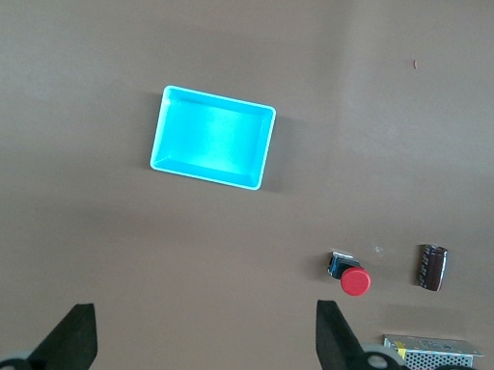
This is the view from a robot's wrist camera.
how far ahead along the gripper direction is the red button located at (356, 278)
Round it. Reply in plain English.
The approach depth from the fingertips to the red button located at (356, 278) is about 31 cm.
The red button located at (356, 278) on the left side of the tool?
nope
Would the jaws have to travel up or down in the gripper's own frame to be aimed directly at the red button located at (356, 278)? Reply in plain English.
For pointing at the red button located at (356, 278), the required vertical shift in the gripper frame is down.
